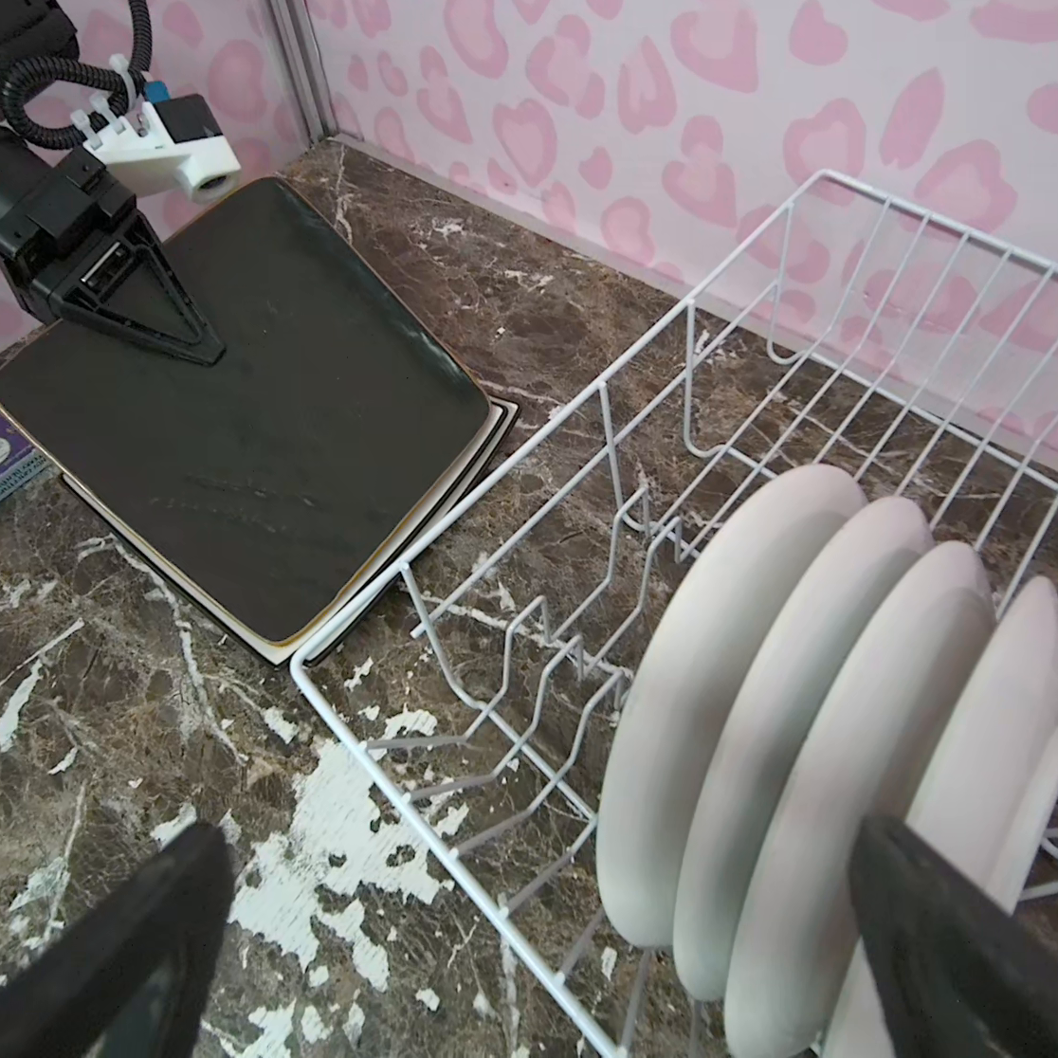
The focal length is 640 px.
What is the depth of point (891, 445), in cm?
45.5
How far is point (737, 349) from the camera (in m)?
0.51
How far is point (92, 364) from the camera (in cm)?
35.3
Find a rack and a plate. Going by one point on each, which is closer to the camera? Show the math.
Rack: pixel (936, 380), depth ≈ 48.6 cm
Plate: pixel (778, 530), depth ≈ 20.8 cm
Depths: 20.8 < 48.6
Answer: plate
